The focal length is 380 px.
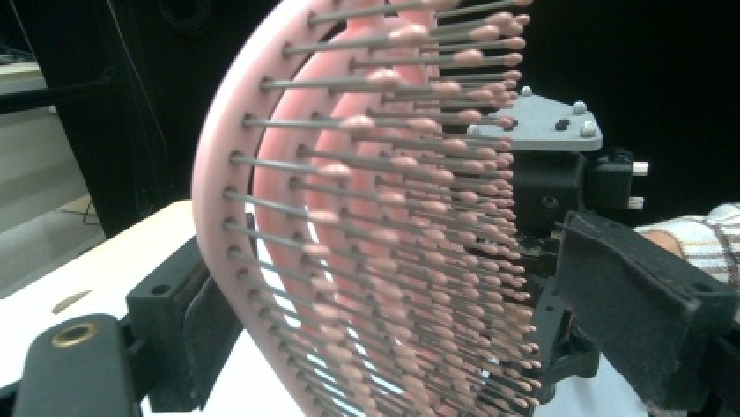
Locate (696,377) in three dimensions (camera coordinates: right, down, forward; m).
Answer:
(0.053, 0.028, 0.062)

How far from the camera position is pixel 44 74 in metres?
1.019

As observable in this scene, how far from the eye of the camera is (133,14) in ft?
3.871

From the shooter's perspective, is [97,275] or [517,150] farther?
[97,275]

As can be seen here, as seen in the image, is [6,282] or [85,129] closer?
[85,129]

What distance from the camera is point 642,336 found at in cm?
6.9

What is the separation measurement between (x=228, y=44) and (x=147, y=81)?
0.968 ft

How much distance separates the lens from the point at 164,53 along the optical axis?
1.284 meters

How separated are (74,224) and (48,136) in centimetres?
47.4

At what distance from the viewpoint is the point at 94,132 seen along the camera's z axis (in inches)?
45.77

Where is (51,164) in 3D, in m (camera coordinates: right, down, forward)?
(-1.191, -0.165, 1.422)

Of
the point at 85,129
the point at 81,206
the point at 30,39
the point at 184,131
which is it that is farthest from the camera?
the point at 81,206

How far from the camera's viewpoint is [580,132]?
15.1 cm

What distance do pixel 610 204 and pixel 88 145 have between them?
4.573 feet

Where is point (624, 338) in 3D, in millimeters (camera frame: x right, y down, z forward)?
(50, 26, 74)

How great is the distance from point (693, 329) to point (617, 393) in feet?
0.937

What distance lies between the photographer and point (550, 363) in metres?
0.133

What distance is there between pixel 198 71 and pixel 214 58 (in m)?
0.085

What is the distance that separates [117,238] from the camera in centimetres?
51.7

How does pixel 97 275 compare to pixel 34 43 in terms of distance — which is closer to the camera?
pixel 97 275

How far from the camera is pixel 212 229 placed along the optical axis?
0.200 feet

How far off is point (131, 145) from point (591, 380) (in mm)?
1444

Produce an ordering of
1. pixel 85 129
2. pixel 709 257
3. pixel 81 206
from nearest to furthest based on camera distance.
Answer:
1. pixel 709 257
2. pixel 85 129
3. pixel 81 206
